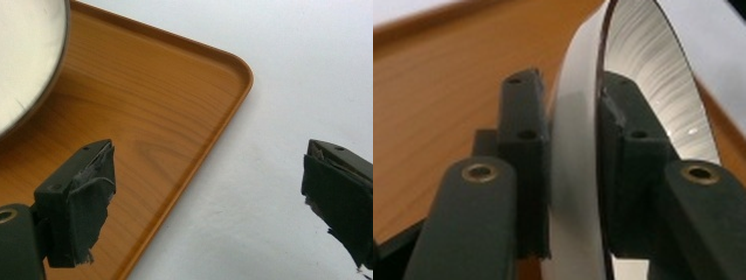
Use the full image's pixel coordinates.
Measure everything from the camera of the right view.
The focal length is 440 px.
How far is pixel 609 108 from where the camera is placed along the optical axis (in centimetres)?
9.6

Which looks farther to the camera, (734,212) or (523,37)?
(523,37)

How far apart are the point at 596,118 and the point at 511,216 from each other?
3.5cm

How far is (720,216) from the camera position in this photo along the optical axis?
0.221ft

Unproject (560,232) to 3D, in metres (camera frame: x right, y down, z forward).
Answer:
(0.000, 0.019, 0.091)

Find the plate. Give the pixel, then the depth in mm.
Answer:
[576, 212], 89 mm

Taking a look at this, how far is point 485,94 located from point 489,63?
0.02 m

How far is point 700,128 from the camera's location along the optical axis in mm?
219

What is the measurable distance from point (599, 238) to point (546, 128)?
0.082 feet

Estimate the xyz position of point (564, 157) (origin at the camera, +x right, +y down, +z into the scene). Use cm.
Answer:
(0.1, 0.4, 9.5)

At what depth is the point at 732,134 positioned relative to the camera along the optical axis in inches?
13.10

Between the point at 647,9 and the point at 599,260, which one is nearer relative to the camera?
the point at 599,260

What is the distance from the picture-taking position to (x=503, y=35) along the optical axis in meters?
0.24

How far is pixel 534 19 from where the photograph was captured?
268 millimetres

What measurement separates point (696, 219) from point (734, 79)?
1.201 feet

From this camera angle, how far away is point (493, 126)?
0.21 metres

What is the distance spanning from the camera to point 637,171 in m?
0.09

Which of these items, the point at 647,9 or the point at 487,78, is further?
the point at 487,78
